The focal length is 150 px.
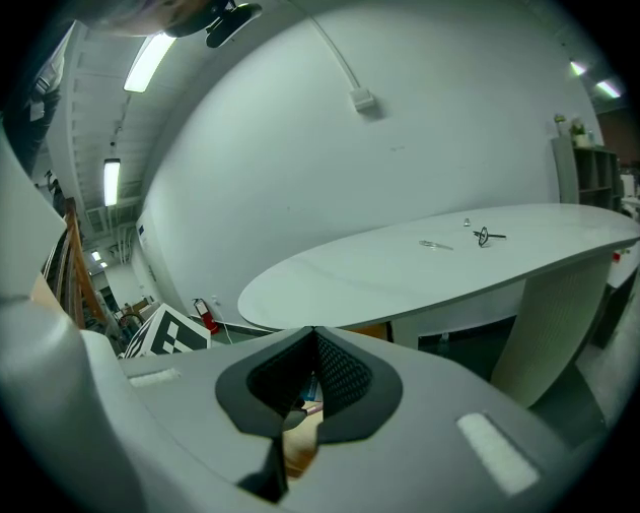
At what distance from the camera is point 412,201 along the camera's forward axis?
1.896 ft

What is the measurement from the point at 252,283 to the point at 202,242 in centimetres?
114.6

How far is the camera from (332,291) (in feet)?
0.86

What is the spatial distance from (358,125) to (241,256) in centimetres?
105.5

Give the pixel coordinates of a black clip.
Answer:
(485, 237)

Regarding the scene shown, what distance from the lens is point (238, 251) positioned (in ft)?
3.38

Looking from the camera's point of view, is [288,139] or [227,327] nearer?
[288,139]

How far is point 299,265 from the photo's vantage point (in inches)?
18.94

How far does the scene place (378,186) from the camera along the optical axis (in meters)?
0.60

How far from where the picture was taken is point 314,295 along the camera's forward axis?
0.868ft

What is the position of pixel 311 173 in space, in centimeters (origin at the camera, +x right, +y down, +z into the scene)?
(-3.9, -40.1, 68.1)

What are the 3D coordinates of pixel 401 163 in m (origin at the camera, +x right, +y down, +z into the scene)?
(0.342, -0.391, 0.539)

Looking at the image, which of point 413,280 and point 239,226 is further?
point 239,226

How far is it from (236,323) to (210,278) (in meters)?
0.53

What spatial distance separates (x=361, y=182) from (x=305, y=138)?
1.142 ft

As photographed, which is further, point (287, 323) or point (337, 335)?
point (287, 323)

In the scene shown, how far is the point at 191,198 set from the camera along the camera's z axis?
3.468ft

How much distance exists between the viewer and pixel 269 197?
0.80 meters
